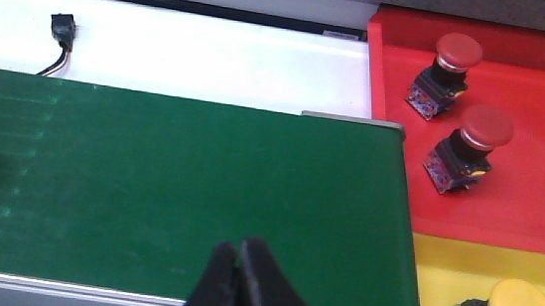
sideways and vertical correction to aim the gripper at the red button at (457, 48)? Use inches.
7.0in to the right, 0.1in up.

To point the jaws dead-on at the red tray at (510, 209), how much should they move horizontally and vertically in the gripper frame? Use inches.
8.8in to the right, 4.8in down.

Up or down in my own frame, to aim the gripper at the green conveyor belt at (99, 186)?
Down.

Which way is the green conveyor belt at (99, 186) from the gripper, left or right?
Left.

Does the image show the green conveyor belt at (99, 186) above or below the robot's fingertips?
Above.

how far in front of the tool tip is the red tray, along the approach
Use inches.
10.6in.

